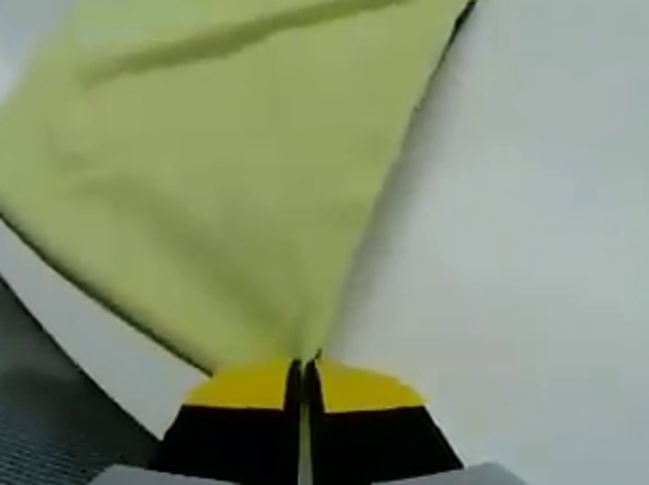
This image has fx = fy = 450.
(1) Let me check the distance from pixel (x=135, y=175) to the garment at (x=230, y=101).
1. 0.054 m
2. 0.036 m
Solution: 1. 0.054 m
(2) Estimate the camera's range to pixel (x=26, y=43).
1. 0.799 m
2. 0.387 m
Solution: 2. 0.387 m
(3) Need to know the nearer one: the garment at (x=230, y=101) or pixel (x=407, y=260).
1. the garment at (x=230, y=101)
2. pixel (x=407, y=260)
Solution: 2. pixel (x=407, y=260)
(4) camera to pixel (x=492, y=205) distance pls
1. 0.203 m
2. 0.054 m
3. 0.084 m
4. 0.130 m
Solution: 4. 0.130 m
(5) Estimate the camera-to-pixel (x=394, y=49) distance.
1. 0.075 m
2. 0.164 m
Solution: 2. 0.164 m
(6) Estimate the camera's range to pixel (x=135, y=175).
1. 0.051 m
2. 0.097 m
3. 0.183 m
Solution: 3. 0.183 m
